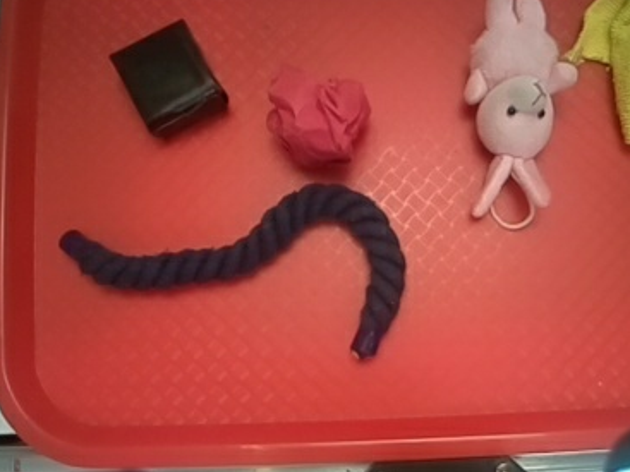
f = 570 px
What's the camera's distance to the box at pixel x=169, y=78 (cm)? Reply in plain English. From the viewpoint of this photo, the box at pixel x=169, y=78 is 27.3 cm away.
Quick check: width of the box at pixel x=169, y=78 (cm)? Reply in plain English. The width of the box at pixel x=169, y=78 is 4.1 cm.
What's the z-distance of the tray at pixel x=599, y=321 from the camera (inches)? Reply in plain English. Measured from the camera, the tray at pixel x=599, y=321 is 11.4 in away.
